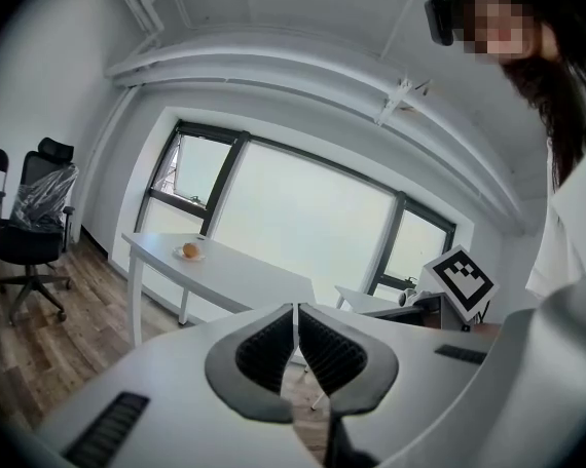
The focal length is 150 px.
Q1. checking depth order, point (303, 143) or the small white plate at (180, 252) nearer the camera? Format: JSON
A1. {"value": "small white plate at (180, 252)"}

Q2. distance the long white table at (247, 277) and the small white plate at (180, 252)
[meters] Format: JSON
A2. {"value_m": 0.32}

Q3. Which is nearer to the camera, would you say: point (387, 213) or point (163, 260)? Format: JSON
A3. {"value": "point (163, 260)"}

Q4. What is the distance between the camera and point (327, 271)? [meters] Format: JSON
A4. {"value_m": 1.46}

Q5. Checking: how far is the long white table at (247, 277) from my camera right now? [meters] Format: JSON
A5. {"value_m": 0.69}

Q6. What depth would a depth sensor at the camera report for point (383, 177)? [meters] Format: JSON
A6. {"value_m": 1.26}

